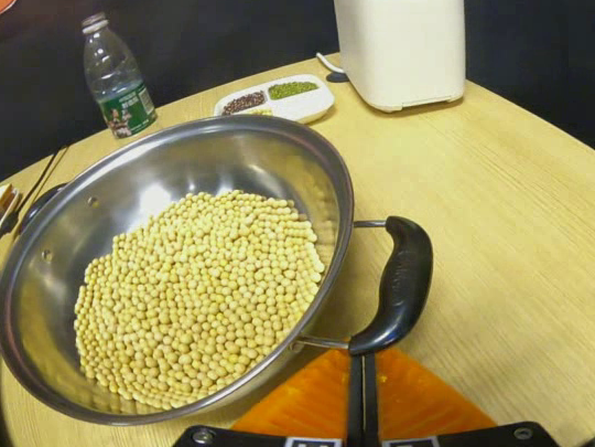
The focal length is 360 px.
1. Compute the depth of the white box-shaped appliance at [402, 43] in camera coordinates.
~276 mm
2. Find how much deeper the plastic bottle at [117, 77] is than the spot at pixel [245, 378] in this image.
~185 mm
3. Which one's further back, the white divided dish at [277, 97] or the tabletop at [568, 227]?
the white divided dish
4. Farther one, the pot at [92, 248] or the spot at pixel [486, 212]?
the pot at [92, 248]
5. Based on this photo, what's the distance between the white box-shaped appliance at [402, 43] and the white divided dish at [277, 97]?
~193 mm
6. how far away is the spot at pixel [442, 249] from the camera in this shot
~203 mm
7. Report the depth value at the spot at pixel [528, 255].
~179 mm
